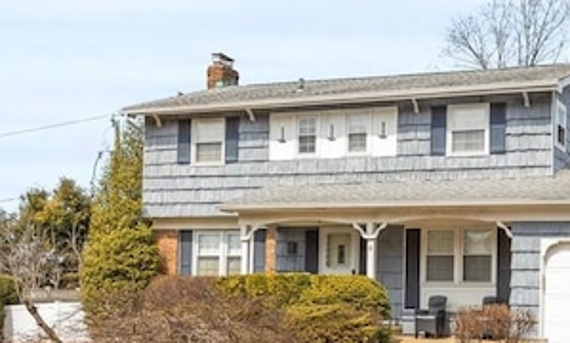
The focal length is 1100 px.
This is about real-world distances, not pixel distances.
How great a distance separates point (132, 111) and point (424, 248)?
8.08 metres

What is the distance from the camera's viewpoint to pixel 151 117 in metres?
27.2

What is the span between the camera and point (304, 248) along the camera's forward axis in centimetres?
2535

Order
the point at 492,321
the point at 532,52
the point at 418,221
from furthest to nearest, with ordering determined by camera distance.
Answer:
the point at 532,52
the point at 418,221
the point at 492,321

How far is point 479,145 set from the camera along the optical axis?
23.8 meters

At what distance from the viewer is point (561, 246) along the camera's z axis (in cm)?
2086

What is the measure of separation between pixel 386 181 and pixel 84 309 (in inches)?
450

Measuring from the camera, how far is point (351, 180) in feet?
82.0

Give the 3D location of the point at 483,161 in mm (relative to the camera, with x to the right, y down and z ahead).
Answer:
(4274, -230, 23564)

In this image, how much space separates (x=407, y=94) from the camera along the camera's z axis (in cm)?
2391

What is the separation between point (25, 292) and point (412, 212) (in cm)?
976

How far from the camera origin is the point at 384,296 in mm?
21331

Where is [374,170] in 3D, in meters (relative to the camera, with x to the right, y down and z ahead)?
(2.02, -0.02, 24.74)

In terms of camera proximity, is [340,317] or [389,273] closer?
[340,317]

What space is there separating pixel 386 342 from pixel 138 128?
15.6m

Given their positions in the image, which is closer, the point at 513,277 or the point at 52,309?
the point at 513,277

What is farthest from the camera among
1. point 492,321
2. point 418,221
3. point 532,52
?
point 532,52

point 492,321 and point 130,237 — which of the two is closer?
point 492,321

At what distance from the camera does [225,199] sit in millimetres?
26188

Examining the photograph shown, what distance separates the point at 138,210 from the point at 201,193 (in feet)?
5.32

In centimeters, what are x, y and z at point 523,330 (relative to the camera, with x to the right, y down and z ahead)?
(435, 290, 1980)

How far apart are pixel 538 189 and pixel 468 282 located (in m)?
2.97

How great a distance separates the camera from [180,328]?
11.8 metres
